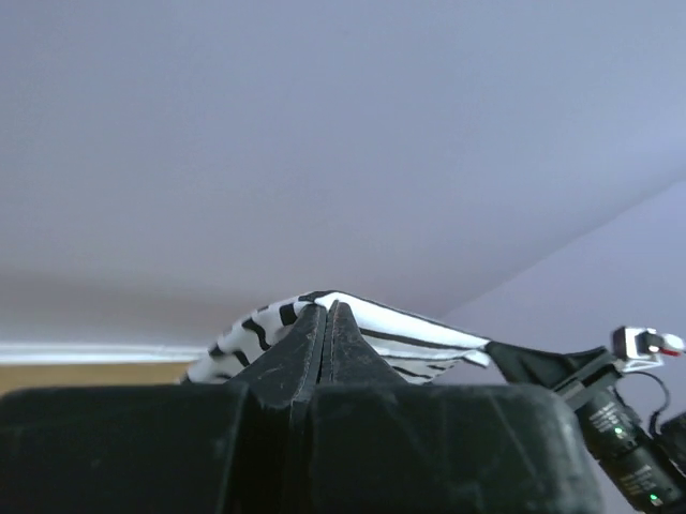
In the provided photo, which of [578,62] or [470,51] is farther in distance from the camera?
[578,62]

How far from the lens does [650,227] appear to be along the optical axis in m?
0.728

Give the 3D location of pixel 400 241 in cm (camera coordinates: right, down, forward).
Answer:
(7.4, -2.9, 57.4)

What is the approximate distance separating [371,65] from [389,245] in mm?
291

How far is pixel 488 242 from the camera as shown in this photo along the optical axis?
2.237 ft

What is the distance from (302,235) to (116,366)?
32.2 centimetres

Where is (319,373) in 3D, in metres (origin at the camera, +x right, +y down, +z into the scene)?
(-0.005, 0.022, 0.084)

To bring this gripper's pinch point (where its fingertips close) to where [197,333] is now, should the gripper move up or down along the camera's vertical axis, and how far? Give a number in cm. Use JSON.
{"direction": "down", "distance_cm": 8.6}

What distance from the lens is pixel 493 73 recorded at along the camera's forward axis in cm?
36.5

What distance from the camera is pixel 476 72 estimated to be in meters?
0.357

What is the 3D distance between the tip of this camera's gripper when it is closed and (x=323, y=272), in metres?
0.427

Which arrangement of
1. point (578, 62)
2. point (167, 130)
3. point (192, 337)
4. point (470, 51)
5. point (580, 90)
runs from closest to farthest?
1. point (167, 130)
2. point (470, 51)
3. point (578, 62)
4. point (580, 90)
5. point (192, 337)

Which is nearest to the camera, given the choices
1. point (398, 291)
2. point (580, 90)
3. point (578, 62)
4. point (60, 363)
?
point (578, 62)

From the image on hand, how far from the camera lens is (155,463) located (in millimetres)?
30

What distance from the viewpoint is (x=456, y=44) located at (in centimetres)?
32.5

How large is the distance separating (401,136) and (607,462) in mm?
374

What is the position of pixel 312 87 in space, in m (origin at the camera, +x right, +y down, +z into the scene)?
(-0.025, -0.131, 0.312)

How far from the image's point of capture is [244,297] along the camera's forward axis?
560mm

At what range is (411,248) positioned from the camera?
60.6cm

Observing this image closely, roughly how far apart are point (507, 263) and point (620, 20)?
486 millimetres

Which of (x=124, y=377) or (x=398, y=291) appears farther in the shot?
(x=398, y=291)

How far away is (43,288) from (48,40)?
26.5cm

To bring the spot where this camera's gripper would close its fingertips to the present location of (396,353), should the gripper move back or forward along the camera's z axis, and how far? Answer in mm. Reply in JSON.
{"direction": "forward", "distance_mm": 108}

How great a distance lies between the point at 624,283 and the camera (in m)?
0.741

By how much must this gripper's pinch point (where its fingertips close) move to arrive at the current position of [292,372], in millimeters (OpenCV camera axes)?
(-5, 5, -66)

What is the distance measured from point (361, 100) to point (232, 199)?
0.147 meters

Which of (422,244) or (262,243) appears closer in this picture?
(262,243)
